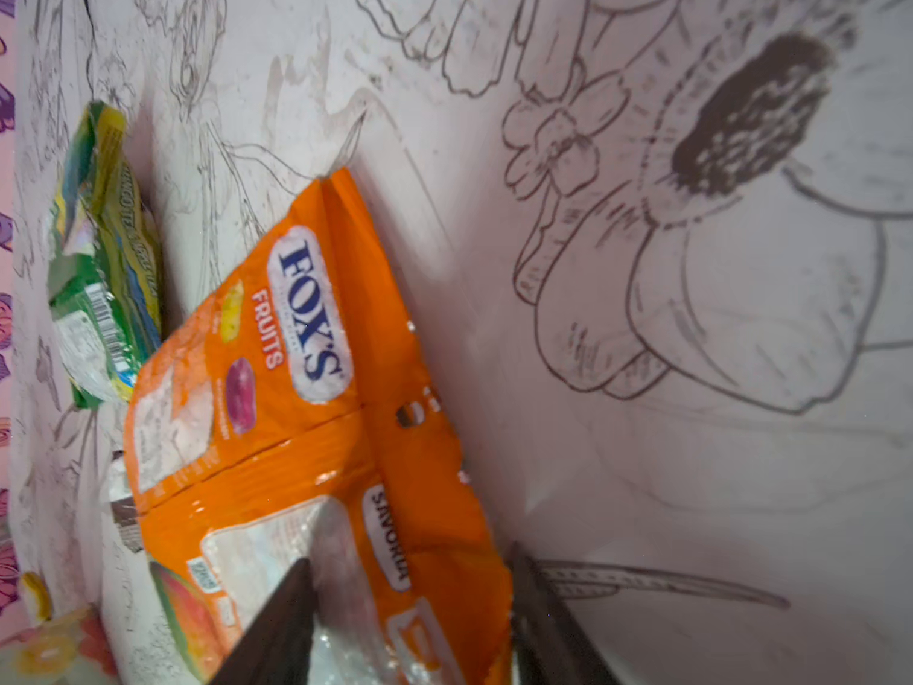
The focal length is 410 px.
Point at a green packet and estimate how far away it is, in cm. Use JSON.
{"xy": [105, 241], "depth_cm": 17.3}
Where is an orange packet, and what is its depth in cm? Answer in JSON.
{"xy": [294, 449], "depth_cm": 9.2}
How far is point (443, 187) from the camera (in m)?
0.10
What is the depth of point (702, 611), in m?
0.07
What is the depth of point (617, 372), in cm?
8.0
